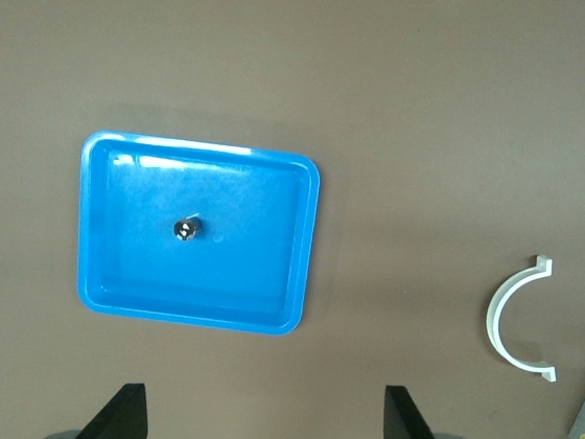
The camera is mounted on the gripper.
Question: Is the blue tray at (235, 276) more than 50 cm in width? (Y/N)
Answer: N.

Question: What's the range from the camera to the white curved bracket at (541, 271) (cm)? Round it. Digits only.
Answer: 59

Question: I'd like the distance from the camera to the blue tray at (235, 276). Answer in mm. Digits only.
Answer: 616

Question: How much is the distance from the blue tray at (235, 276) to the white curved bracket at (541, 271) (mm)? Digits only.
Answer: 455

